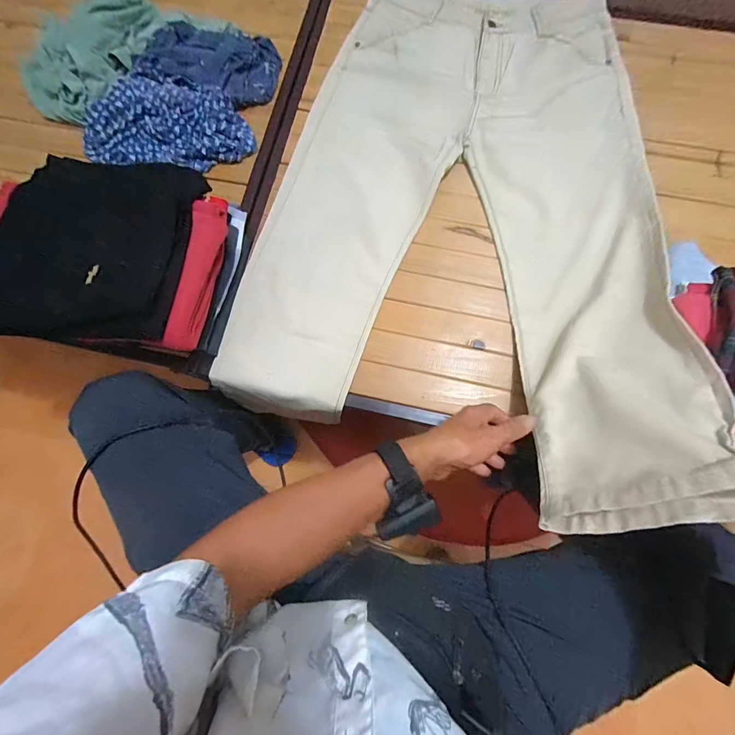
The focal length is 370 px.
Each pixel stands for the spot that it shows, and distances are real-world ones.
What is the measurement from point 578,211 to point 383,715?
2.091ft

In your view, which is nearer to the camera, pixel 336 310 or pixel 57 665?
pixel 57 665

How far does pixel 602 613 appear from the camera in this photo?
16.22 inches

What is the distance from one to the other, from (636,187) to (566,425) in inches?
15.50

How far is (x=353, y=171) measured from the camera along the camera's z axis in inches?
23.23

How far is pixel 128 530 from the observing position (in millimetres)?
426

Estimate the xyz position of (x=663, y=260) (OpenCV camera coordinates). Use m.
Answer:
(0.377, -0.136, 0.472)

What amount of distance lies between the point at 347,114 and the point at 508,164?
27.5 cm

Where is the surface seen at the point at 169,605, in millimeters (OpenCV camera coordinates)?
(-134, 161, 251)

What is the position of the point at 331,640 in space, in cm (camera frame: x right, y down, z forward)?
(-2.9, 21.8, 29.6)

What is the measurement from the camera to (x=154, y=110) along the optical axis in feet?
2.03

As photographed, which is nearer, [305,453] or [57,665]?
[57,665]

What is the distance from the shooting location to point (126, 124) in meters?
0.62

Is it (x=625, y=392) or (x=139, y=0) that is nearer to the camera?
(x=625, y=392)

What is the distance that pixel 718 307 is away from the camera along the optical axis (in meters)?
0.42

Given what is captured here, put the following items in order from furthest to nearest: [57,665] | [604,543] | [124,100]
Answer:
[124,100]
[604,543]
[57,665]

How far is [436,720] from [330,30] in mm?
951

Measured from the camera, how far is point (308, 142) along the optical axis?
1.992 ft

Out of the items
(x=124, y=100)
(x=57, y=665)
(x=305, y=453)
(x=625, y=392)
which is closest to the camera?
(x=57, y=665)

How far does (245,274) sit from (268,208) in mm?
119

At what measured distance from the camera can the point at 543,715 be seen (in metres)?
0.37

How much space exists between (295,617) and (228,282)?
1.381 feet

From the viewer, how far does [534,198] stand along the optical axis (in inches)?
22.79
